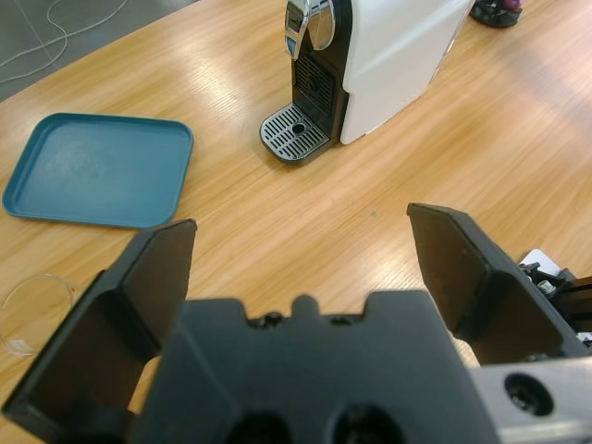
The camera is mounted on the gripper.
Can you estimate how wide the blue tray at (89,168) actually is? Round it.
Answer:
Roughly 0.24 m.
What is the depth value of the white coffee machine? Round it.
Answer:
Roughly 0.27 m.
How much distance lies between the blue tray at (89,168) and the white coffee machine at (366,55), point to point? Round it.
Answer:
Roughly 0.39 m.
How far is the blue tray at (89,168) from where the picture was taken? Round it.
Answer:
Roughly 0.38 m.
